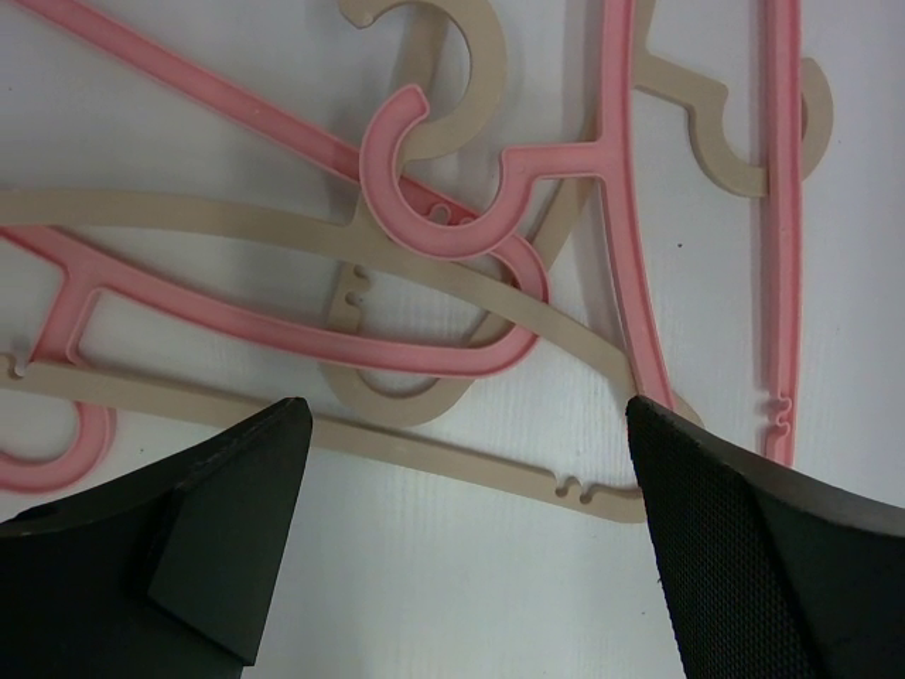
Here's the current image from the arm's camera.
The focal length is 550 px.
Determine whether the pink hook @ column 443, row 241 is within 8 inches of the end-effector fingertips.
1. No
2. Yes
2

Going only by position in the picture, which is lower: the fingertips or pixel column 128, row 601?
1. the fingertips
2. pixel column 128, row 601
2

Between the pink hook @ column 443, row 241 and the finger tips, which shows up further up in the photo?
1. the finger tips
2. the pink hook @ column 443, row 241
2

